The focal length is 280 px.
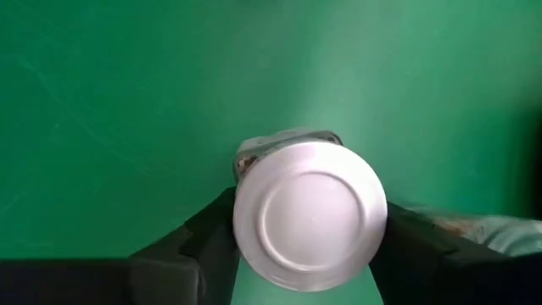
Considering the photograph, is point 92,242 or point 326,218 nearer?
point 326,218

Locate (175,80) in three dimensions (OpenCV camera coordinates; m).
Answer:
(-0.070, -0.053, 0.201)

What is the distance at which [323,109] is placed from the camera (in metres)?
0.209

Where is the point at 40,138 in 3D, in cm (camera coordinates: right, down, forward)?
(-15.7, -1.0, 18.7)

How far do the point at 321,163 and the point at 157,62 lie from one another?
17.1cm

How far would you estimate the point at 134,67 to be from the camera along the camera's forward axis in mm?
199

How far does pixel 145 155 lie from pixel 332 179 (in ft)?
0.507

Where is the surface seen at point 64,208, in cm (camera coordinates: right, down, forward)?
(-13.8, 3.8, 18.4)

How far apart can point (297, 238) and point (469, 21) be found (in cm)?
26.2

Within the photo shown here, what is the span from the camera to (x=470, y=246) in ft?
0.202

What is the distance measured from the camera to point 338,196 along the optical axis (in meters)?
0.080

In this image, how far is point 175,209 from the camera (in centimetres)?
19.0

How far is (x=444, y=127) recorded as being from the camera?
21.7cm

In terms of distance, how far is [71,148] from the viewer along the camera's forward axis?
0.189m

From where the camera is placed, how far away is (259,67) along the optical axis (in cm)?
20.9

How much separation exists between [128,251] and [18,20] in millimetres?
180

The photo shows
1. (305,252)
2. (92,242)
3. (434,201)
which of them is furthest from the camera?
(434,201)

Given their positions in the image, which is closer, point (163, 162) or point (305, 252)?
point (305, 252)

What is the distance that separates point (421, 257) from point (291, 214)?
0.034 meters

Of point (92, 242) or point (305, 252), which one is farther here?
point (92, 242)

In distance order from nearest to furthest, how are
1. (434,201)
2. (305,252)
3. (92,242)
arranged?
(305,252) → (92,242) → (434,201)

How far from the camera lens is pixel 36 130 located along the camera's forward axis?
18.8 cm

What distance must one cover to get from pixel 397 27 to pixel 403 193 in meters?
0.136
